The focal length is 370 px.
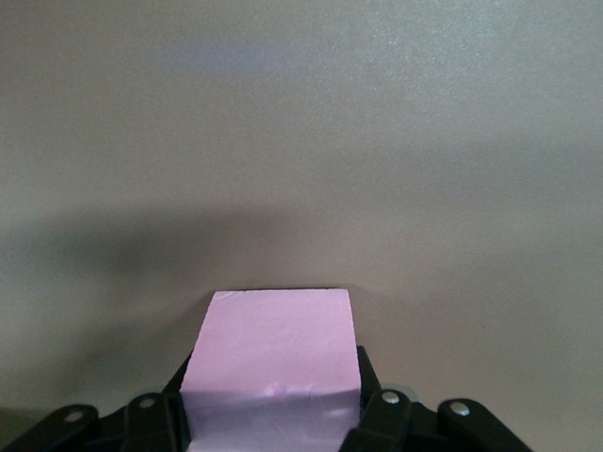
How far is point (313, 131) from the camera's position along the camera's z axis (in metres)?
0.162

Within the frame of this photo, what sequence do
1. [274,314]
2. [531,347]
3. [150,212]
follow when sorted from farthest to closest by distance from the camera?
[531,347] → [150,212] → [274,314]

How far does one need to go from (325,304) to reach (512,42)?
13.9cm

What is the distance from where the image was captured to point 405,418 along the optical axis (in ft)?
0.335

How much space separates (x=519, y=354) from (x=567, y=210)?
79mm

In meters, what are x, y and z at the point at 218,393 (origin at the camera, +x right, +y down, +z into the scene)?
(-0.027, 0.051, 0.113)

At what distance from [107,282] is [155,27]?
0.119 meters

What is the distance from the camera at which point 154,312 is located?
7.12 inches

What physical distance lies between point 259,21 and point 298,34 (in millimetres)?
17

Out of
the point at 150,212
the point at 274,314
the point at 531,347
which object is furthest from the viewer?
the point at 531,347

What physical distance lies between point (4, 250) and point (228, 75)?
136mm

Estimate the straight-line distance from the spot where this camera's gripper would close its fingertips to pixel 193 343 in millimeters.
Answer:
50

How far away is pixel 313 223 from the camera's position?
172 mm

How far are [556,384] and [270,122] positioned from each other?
0.669ft

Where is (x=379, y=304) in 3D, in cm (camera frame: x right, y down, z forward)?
(3.8, 3.9, 18.3)

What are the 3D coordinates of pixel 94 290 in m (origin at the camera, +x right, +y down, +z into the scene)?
(-0.103, 0.031, 0.178)

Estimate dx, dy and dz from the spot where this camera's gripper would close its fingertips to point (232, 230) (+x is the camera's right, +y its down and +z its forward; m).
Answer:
(-0.023, -0.058, 0.008)

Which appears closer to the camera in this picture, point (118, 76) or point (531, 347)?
point (118, 76)

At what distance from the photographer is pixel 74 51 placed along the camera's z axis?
152mm

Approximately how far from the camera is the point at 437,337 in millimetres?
188

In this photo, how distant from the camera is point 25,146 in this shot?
16.1cm

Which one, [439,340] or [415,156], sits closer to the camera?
[415,156]

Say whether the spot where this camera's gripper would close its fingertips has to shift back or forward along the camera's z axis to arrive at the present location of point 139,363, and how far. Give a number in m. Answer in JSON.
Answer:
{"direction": "forward", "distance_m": 0.024}

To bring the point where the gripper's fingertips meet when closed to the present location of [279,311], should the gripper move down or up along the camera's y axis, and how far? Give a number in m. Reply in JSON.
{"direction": "up", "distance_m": 0.025}

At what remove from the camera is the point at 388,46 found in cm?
15.5

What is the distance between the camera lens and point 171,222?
0.170m
